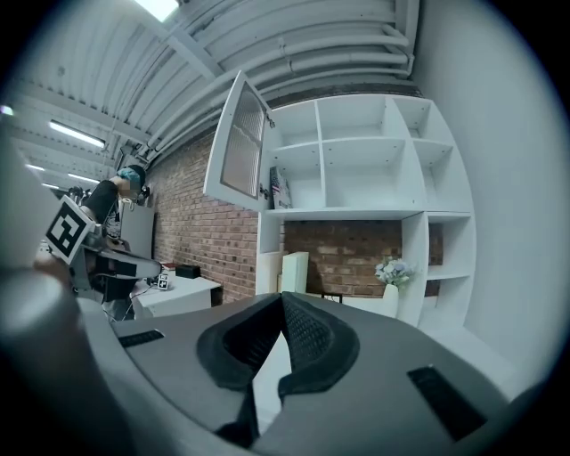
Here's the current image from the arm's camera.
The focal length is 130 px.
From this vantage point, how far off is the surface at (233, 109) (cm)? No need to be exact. The camera sees the surface at (233, 109) at a depth of 40 cm.
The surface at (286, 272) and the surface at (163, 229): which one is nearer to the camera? From the camera's viewpoint, the closer of the surface at (286, 272) and the surface at (163, 229) is the surface at (286, 272).
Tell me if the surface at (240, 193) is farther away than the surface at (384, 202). No
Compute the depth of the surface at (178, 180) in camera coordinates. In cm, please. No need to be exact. The z-distance from the camera to the surface at (178, 180) is 149 cm.
